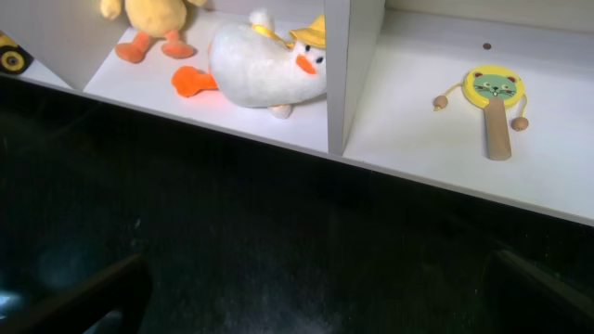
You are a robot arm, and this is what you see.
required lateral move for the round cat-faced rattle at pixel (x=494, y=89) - Right.
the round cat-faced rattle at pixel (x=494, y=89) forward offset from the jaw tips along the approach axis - 213 millimetres.
